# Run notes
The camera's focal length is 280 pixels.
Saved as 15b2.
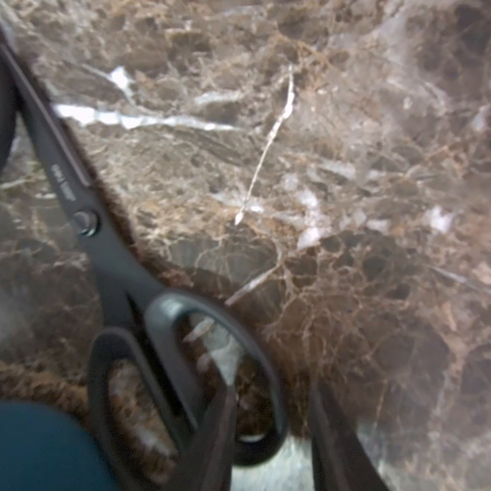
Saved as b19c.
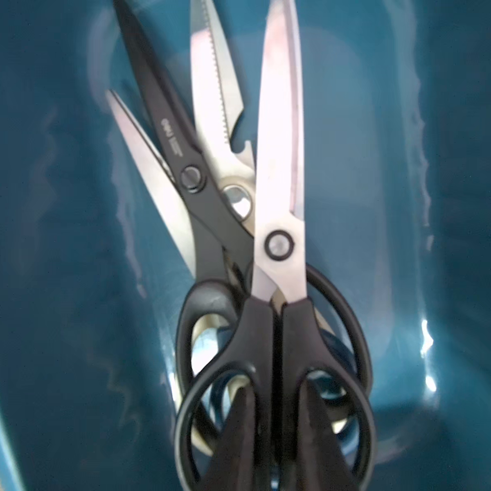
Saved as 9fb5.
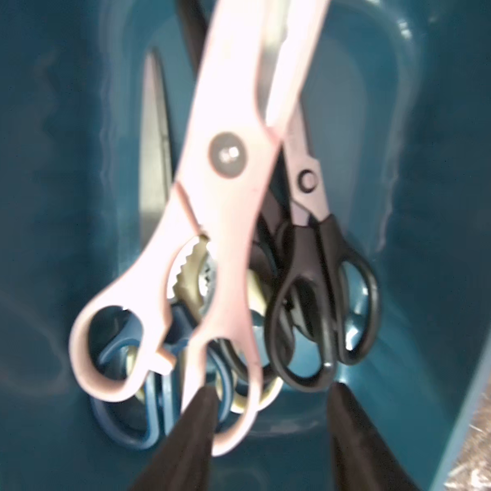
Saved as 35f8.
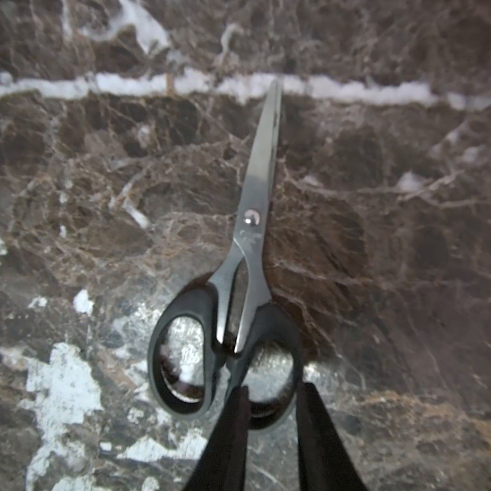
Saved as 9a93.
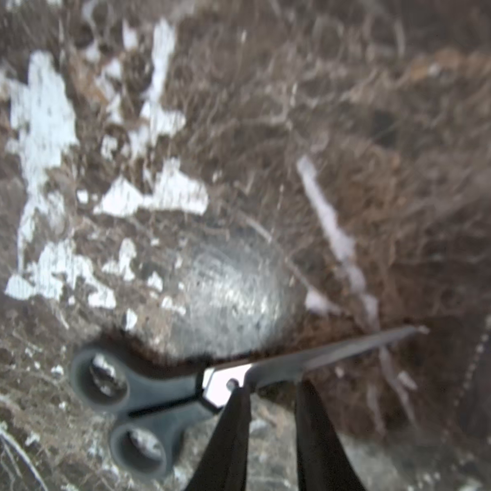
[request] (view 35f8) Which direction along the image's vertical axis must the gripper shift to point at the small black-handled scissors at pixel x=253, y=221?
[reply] up
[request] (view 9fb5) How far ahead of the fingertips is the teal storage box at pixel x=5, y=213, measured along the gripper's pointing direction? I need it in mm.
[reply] 12
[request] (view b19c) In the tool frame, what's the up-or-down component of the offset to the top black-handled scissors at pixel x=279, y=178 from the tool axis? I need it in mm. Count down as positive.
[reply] -66
